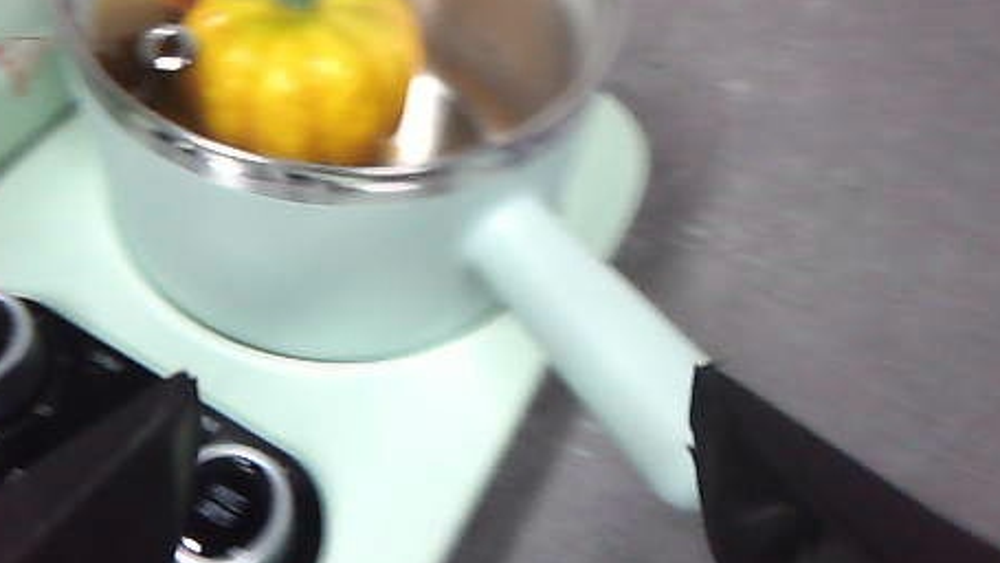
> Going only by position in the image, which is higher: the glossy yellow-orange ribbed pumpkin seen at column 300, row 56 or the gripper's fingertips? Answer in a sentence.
In the image, the glossy yellow-orange ribbed pumpkin seen at column 300, row 56 appears higher than the gripper's fingertips.
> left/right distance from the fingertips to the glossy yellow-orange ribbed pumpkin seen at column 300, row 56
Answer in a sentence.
The left/right gap between the gripper fingers and the glossy yellow-orange ribbed pumpkin seen at column 300, row 56 measures 4.6 cm to the left.
